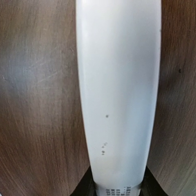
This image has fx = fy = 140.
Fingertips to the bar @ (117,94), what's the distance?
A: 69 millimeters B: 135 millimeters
A
